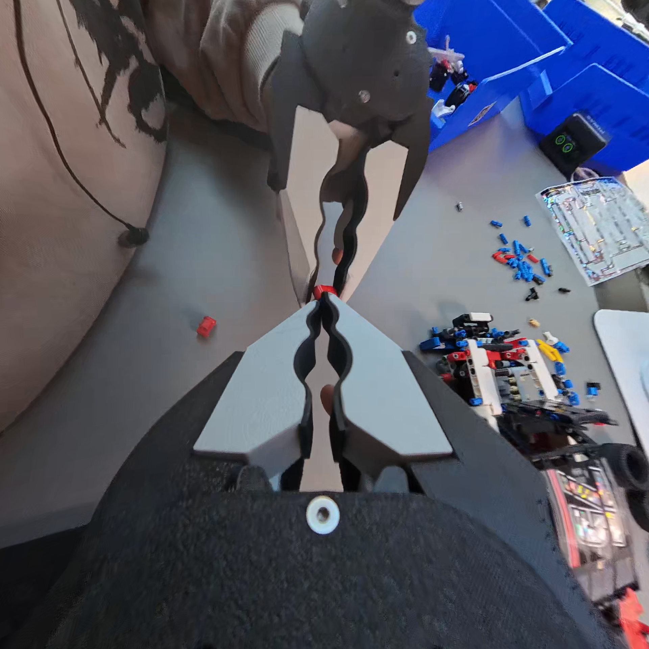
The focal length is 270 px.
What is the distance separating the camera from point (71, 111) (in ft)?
0.507

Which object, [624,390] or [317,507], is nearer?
[317,507]

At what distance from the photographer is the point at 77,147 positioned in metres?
0.161

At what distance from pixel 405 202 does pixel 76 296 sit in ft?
0.707

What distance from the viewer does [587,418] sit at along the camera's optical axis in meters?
0.188

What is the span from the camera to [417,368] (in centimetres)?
8.9

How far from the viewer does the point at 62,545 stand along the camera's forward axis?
0.490 feet

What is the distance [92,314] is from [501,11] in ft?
2.235

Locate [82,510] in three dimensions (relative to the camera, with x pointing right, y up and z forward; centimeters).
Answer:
(-14.6, -11.2, 16.5)

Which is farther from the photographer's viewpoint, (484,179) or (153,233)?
(484,179)

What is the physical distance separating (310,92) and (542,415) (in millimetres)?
259

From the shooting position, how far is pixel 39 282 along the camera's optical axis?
0.154 meters

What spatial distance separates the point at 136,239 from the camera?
7.79 inches

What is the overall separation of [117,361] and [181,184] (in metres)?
0.167

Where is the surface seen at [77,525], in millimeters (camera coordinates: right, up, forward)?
(-147, -119, 162)

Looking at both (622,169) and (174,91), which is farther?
(622,169)

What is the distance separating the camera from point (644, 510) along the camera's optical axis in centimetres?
27.3
